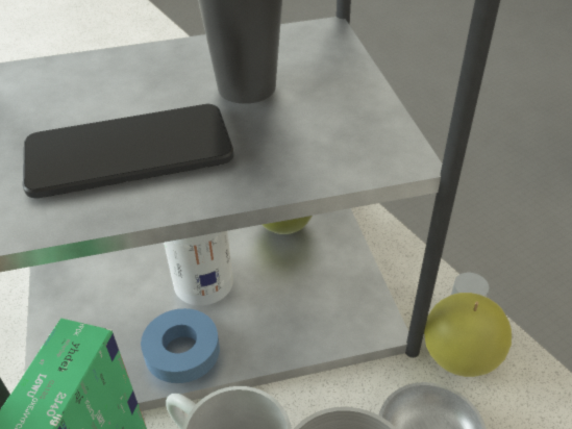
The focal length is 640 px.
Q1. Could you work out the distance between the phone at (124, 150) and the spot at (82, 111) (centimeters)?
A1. 7.9 centimeters

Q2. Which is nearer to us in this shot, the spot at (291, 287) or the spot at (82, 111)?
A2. the spot at (82, 111)

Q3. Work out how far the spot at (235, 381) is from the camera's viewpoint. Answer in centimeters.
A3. 56.3 centimeters

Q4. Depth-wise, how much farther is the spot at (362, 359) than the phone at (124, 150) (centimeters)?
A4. 12.2 centimeters

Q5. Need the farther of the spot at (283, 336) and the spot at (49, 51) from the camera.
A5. the spot at (49, 51)

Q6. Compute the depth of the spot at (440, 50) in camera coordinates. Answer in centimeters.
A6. 229.8 centimeters

